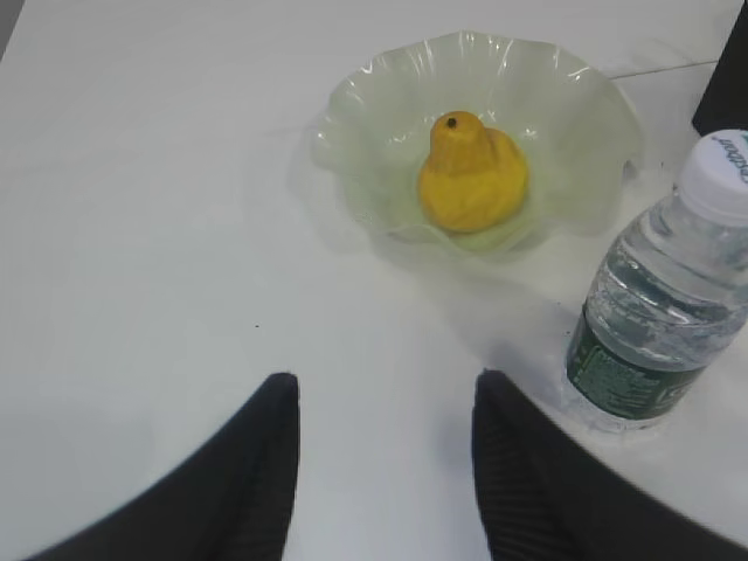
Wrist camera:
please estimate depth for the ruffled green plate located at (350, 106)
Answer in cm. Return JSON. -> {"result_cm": 43.5}
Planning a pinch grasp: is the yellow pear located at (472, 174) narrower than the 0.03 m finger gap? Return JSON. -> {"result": false}
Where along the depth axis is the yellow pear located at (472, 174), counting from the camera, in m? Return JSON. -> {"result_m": 0.364}
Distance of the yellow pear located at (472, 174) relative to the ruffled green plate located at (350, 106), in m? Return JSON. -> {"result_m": 0.124}
